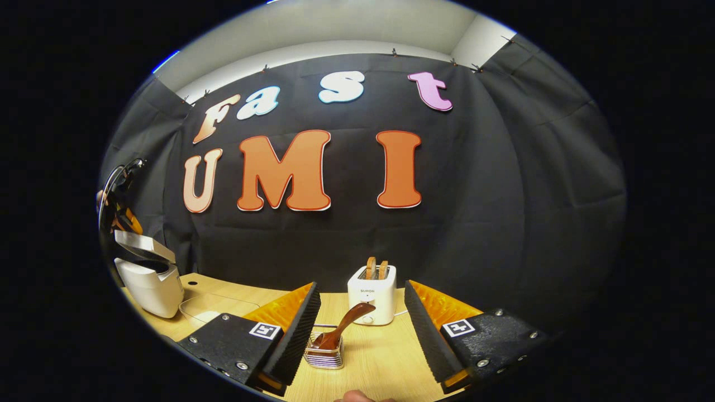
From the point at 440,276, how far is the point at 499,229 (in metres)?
0.312

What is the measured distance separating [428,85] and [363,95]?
33.9 centimetres

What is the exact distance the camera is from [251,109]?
581 millimetres

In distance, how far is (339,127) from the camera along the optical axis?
592 mm

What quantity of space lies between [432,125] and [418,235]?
499mm

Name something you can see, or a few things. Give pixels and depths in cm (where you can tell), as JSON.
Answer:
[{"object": "toaster", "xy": [373, 293], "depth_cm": 39.6}, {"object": "rice cooker", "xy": [149, 278]}, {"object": "wooden spoon", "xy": [354, 316]}, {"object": "wire chopstick holder", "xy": [324, 352]}, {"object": "tabletop", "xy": [380, 357]}]

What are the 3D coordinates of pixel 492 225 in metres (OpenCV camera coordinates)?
(0.491, 0.085, 0.528)

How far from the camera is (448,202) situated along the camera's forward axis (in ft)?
2.050

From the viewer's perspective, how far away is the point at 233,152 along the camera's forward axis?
564mm

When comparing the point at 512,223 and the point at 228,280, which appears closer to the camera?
the point at 512,223

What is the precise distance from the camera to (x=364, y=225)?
0.608 meters

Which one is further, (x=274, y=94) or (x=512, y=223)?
(x=274, y=94)

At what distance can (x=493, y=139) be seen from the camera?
550mm

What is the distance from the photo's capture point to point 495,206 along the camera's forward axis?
53.1cm

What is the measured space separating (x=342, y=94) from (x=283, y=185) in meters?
0.481

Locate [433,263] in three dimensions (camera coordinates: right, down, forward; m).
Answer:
(0.291, 0.260, 0.636)

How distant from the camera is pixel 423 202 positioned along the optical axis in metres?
0.619
